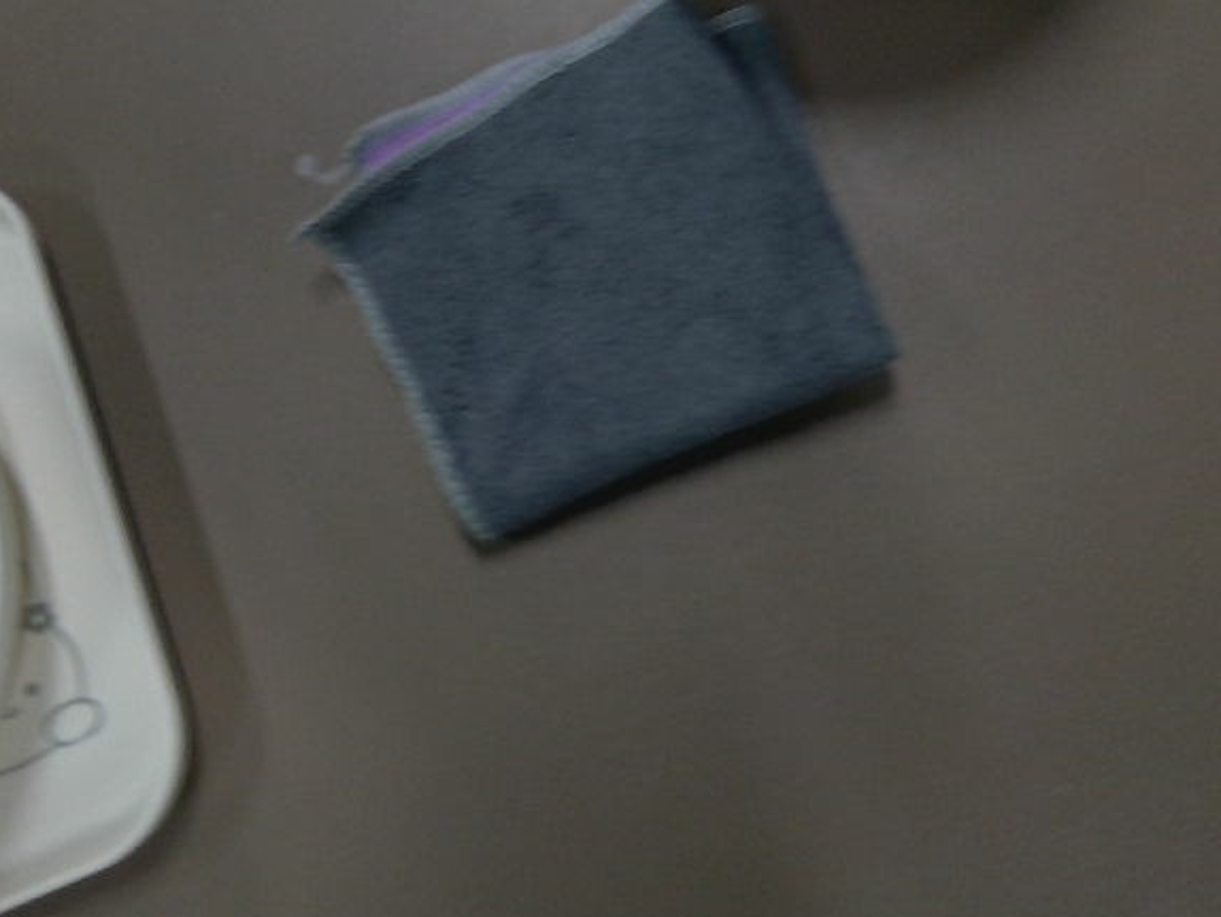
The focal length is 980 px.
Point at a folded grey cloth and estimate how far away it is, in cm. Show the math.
Position in the image: (615, 262)
Endpoints: (384, 351), (813, 163)
Size in the image = sqrt((813 - 384)^2 + (351 - 163)^2) = 468 px
Real size ≈ 13.2 cm
Depth = focal length * real size / size in the image = 980 * 13.2 / 468 = 27.6 cm
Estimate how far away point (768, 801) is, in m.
0.26
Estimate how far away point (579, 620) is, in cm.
27.2
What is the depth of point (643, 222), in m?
0.28
